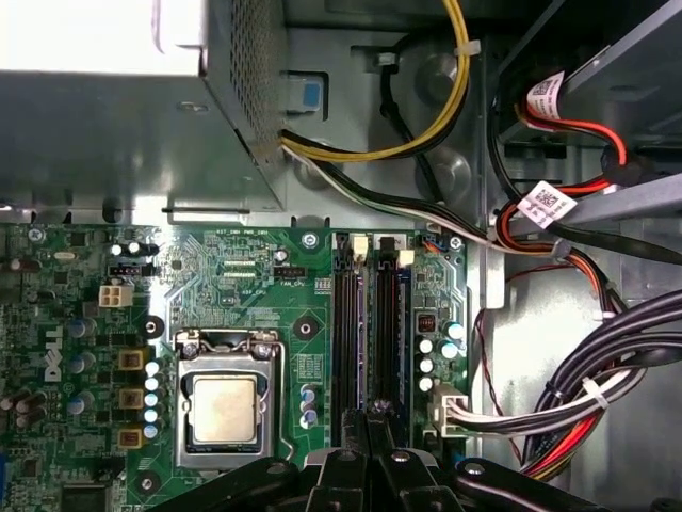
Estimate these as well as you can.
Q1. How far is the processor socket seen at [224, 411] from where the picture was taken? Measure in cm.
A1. Its depth is about 20.0 centimetres.

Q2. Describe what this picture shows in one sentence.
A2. The picture looks down into an open desktop computer, showing a green circuit board with a processor, memory slots, a metal box and bundles of colored cables, with a black gripper at the bottom edge.

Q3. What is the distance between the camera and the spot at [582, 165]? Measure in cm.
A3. 22.3 centimetres.

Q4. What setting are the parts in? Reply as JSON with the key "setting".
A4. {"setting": "inside an open metal computer case"}

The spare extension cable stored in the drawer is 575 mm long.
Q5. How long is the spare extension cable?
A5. 575 mm

